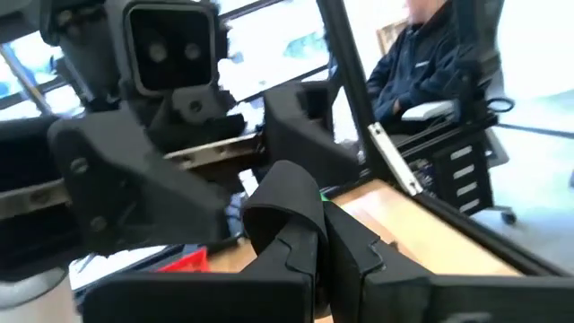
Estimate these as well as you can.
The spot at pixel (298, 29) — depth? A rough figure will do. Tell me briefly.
Roughly 273 cm.
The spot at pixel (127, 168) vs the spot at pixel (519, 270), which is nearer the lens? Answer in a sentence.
The spot at pixel (127, 168) is closer.
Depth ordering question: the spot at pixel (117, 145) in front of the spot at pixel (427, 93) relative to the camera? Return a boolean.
True
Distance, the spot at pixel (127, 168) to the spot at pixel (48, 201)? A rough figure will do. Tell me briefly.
approx 5 cm
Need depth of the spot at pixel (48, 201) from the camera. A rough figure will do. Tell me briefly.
Close to 12 cm.
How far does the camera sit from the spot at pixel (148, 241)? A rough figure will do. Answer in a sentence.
The camera is 11 cm from the spot at pixel (148, 241).
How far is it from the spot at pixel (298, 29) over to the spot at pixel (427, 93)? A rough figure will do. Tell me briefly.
Somewhere around 201 cm.
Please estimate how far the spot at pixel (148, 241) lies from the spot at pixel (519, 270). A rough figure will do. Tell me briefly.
Somewhere around 37 cm.
